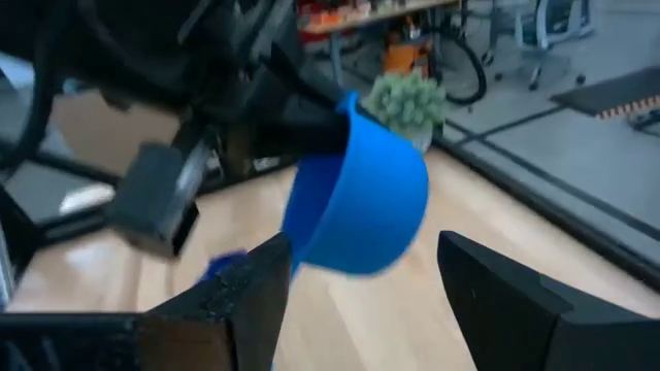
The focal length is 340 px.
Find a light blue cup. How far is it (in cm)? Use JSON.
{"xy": [356, 206], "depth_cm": 13.7}
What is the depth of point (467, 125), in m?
2.469
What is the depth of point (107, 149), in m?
2.139
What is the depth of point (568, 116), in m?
2.376
